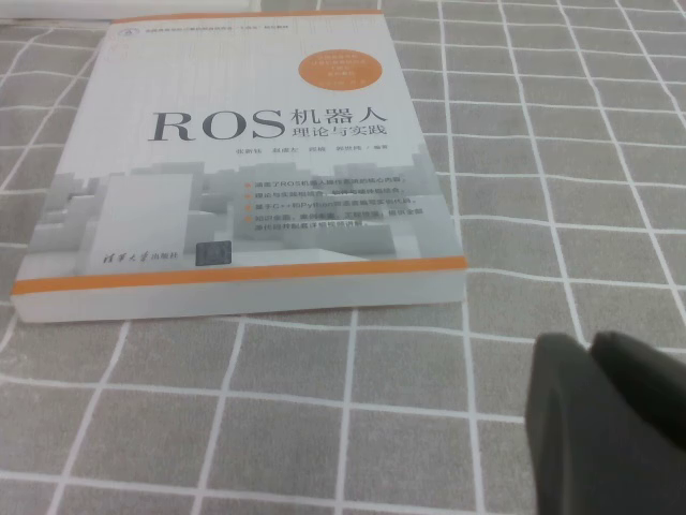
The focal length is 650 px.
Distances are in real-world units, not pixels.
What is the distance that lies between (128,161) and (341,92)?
0.419ft

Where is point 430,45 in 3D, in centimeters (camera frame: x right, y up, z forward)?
(6.8, 15.5, 46.0)

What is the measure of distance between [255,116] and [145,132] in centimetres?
5.9

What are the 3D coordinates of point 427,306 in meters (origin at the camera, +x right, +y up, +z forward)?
(0.040, -0.018, 0.283)

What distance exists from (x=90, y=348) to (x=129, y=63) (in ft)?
0.674

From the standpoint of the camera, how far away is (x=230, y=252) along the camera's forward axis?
27.8 cm

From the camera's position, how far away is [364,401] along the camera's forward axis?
0.248 metres

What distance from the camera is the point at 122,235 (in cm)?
28.5

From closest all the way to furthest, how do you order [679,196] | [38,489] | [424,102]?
[38,489] < [679,196] < [424,102]

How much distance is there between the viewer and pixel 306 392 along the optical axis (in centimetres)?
25.1

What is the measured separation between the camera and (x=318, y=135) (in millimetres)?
342

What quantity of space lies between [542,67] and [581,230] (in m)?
0.167

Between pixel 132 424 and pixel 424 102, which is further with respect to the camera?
pixel 424 102

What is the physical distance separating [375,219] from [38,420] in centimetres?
15.9

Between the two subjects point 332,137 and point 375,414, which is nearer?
point 375,414

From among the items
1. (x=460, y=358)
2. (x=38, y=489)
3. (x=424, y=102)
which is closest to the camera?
(x=38, y=489)

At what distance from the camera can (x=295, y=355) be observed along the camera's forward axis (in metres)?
0.263

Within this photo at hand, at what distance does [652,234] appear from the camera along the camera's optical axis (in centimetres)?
31.9

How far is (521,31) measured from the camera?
477 millimetres

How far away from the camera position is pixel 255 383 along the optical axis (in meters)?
0.254

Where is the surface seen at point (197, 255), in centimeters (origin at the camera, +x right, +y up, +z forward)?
(-5.8, 0.4, 27.7)

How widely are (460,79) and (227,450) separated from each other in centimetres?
29.5

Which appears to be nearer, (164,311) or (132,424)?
(132,424)
